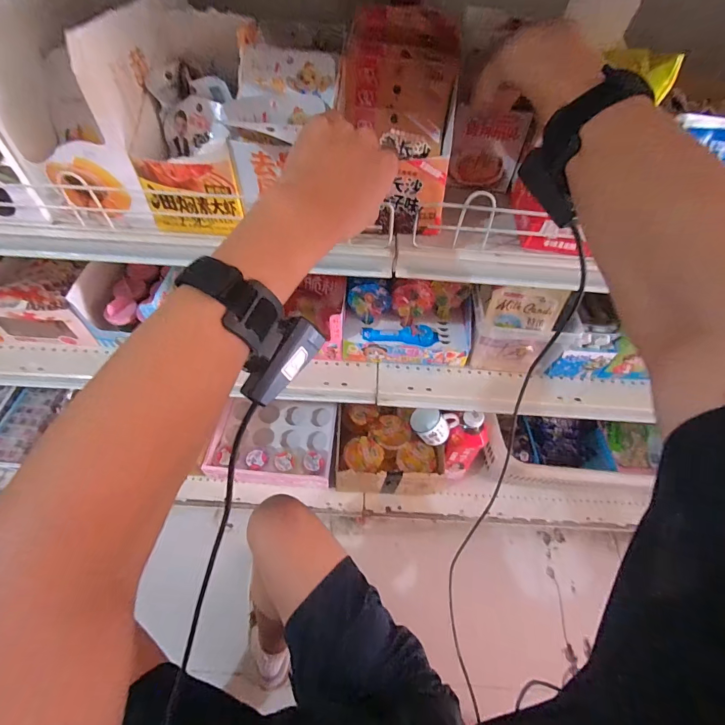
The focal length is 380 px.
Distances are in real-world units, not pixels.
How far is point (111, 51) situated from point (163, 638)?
1161 millimetres

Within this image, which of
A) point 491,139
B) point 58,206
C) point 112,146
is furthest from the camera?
point 491,139

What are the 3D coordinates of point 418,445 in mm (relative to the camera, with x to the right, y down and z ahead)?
(135, 198, 911)

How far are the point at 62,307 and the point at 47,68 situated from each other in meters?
0.344

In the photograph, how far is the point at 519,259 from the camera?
40.1 cm

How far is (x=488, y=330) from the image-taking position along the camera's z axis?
0.599 meters

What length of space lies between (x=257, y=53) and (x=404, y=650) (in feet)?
2.626

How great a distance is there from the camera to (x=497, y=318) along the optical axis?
1.994ft

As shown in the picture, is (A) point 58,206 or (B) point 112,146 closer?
(B) point 112,146

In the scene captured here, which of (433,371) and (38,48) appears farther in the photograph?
(433,371)

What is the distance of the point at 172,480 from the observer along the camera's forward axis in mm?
210

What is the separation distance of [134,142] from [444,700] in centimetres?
80.4

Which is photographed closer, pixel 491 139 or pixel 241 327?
pixel 241 327

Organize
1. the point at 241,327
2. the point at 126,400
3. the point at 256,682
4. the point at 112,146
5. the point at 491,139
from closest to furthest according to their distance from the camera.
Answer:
the point at 126,400
the point at 241,327
the point at 112,146
the point at 491,139
the point at 256,682

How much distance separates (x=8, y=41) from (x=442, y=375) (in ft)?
2.080

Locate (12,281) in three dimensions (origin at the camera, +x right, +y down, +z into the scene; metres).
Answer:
(-0.586, -0.135, 0.639)

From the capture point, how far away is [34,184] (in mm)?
380

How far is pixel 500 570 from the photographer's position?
0.979m

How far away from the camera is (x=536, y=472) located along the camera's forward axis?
0.825 m

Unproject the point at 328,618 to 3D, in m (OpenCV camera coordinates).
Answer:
(-0.052, 0.393, 0.584)

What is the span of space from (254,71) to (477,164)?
0.271 metres

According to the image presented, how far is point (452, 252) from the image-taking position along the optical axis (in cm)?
40.9

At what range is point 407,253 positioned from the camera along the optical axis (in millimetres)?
413
